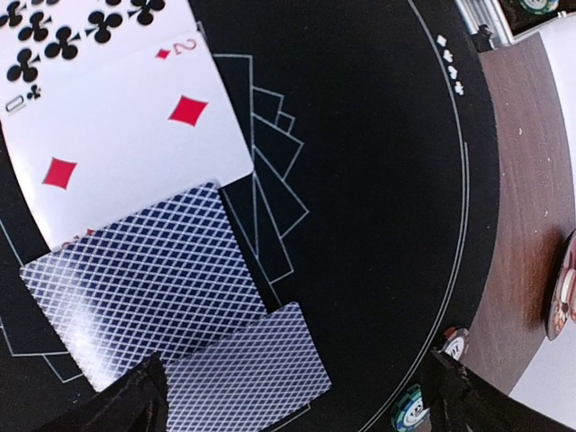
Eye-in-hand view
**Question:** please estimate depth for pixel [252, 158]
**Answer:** 0.117 m.

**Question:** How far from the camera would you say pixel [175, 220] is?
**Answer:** 0.105 m.

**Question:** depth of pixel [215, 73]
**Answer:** 0.105 m.

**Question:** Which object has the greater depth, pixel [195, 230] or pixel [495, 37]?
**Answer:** Pixel [495, 37].

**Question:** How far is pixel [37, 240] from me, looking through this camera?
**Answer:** 0.085 m.

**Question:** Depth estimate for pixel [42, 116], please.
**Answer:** 0.080 m.

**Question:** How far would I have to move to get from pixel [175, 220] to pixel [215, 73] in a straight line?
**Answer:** 0.057 m.

